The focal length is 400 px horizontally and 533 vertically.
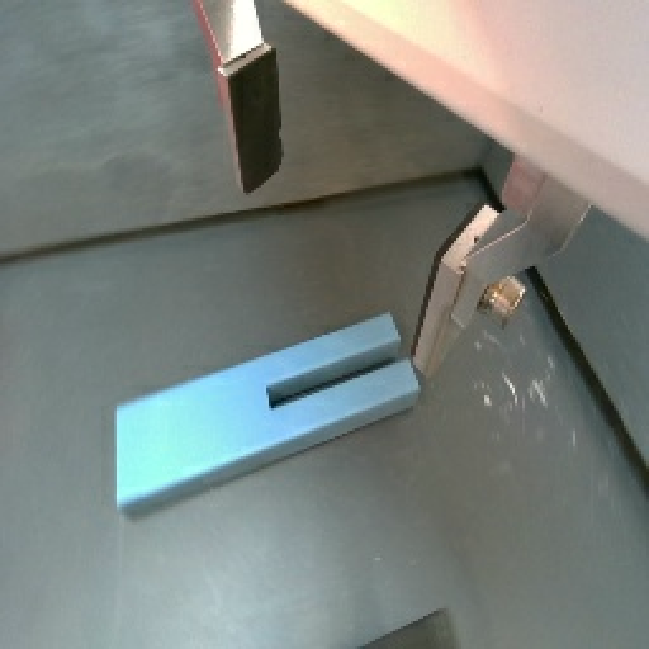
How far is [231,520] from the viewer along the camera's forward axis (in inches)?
7.39

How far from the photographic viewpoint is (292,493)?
19.3 cm

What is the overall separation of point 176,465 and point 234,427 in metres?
0.029

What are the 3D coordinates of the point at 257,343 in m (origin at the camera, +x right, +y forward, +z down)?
(-0.035, 0.234, 0.008)

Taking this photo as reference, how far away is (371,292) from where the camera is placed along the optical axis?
0.819 ft

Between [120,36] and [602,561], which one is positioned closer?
[602,561]

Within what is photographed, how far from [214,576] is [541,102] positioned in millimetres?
180

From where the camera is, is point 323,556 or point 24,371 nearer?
point 323,556

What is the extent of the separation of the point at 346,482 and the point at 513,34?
16.4cm

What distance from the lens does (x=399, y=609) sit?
0.170 m

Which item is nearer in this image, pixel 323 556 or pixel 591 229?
pixel 323 556

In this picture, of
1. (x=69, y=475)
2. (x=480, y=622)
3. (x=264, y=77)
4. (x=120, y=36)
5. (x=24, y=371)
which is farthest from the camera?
(x=120, y=36)

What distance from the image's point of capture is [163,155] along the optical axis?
0.261 m

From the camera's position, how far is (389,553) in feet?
0.591

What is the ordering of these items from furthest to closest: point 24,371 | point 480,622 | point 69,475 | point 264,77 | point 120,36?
point 120,36
point 24,371
point 69,475
point 480,622
point 264,77

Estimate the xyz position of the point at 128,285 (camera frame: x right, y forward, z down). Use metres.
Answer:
(-0.122, 0.254, -0.019)

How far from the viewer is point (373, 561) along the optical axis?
17.9 centimetres

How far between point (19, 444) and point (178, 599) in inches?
4.34

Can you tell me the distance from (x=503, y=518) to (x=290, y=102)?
0.737ft

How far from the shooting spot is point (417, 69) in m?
0.075

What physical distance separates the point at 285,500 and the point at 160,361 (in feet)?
0.316

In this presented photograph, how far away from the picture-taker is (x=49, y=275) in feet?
0.850

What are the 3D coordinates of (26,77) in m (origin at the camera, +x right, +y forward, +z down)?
(-0.181, 0.244, -0.115)
